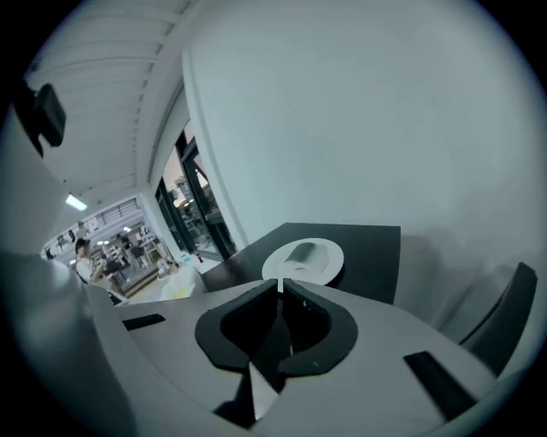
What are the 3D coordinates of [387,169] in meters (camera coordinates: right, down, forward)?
(0.280, -0.127, 0.266)

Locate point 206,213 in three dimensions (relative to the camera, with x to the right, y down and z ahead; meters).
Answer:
(-0.884, -0.051, 1.439)

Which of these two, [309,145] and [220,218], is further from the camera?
[220,218]

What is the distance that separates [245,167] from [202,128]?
1.273 feet

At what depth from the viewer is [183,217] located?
2056 millimetres

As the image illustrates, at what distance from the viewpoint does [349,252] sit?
0.244 m

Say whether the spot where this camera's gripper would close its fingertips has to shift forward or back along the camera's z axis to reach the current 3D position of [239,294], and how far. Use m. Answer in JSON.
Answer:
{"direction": "back", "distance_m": 0.030}

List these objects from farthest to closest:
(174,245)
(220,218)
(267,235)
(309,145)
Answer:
(174,245) → (220,218) → (267,235) → (309,145)

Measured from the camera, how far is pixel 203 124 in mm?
566

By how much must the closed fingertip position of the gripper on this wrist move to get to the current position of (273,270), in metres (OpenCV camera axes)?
(-0.006, 0.054, 0.148)

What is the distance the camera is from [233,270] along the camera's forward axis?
31.0 cm

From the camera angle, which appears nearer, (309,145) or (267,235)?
(309,145)

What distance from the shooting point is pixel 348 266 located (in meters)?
0.211

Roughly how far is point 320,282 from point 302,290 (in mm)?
137

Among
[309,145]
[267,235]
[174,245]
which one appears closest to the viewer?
[309,145]

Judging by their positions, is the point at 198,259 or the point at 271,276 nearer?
the point at 271,276

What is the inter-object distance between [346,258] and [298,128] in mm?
397

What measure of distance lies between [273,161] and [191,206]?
1648mm

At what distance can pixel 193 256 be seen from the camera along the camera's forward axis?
233.8 cm

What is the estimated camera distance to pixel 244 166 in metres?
0.544

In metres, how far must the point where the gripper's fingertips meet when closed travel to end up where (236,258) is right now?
0.293

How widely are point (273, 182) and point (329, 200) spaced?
8.99 inches

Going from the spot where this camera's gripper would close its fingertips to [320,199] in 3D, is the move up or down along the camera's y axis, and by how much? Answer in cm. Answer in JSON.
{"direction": "up", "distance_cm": 11.6}

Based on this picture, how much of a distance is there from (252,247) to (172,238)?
148.12 inches

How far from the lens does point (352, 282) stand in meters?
0.177

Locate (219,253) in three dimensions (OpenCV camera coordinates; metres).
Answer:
(-0.795, 0.463, 1.581)

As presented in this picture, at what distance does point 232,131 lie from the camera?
49.9cm
